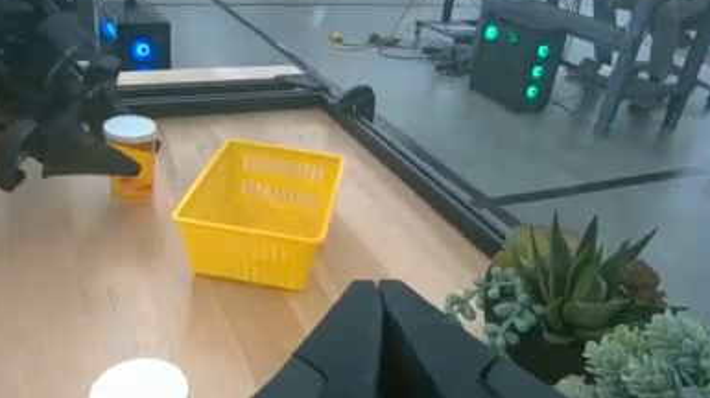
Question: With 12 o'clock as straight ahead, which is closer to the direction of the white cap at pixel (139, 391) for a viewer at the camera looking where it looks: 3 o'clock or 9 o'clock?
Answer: 9 o'clock

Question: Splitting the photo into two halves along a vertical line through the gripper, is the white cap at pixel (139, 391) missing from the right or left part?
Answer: right

